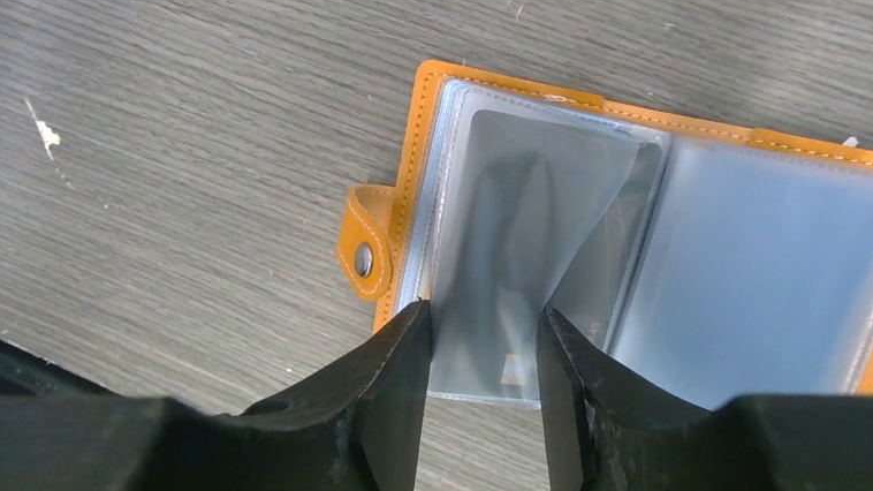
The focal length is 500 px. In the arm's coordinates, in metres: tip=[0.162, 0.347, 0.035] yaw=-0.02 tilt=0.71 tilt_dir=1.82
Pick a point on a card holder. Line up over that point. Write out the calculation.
Card holder: pixel (729, 246)
Going straight down, the gripper lands at: (483, 314)
Error right in the image ≈ 0.071 m
Error up in the image ≈ 0.023 m
Image right, in the arm's axes = (cos(yaw), sin(yaw)) = (cos(-0.02), sin(-0.02)) = (1.000, -0.020)
Image up, in the arm's axes = (-sin(yaw), cos(yaw)) = (0.020, 1.000)
Move = error right × image right + error up × image up = 0.071 × (1.000, -0.020) + 0.023 × (0.020, 1.000) = (0.071, 0.022) m
New position = tip + move = (0.162, 0.347) + (0.071, 0.022) = (0.233, 0.369) m
Distance to move = √(0.071² + 0.022²) = 0.074 m
Lined up to begin with (within 0.02 m)? 0.074 ≥ 0.02, so no
